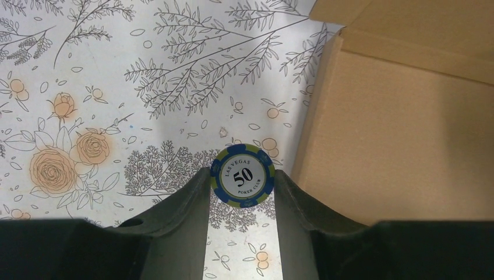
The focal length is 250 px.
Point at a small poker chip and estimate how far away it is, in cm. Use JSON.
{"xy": [242, 166], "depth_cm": 14.9}
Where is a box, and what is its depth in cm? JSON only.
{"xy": [395, 160], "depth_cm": 19.4}
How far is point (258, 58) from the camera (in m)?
0.19
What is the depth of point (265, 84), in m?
0.19
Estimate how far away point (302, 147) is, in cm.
18.8
